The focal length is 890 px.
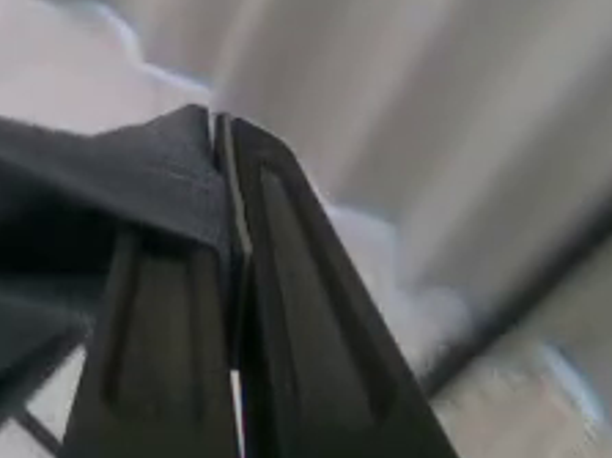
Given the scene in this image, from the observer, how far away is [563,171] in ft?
4.183

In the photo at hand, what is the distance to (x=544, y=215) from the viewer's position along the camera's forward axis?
4.373 ft

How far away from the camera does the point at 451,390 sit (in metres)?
0.766

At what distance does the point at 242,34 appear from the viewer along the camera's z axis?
140.3 centimetres

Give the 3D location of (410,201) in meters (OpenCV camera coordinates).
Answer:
(0.160, -0.046, 1.473)

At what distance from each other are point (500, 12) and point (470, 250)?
1.244 ft

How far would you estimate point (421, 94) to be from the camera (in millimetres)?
1334

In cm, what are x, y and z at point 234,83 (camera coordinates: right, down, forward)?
(-12.0, -24.0, 145.3)

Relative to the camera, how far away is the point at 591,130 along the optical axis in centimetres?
121.9

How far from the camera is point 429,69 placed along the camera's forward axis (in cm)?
130.1

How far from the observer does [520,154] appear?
1268 millimetres

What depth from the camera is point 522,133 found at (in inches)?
49.30

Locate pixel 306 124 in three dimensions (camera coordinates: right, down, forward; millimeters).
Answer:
(-4, -175, 1496)
